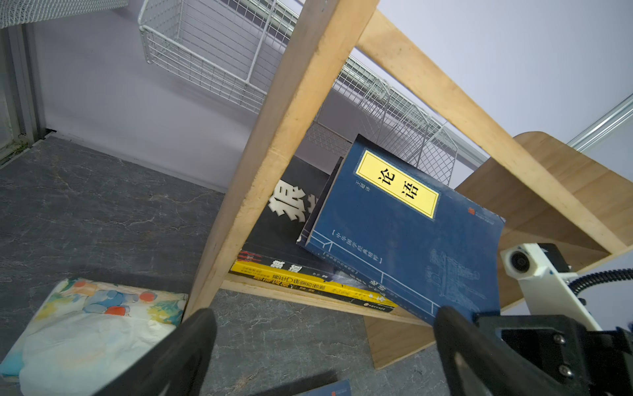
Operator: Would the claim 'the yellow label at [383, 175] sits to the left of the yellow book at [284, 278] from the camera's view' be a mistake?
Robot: Yes
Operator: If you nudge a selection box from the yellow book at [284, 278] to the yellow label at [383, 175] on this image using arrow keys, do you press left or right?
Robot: Right
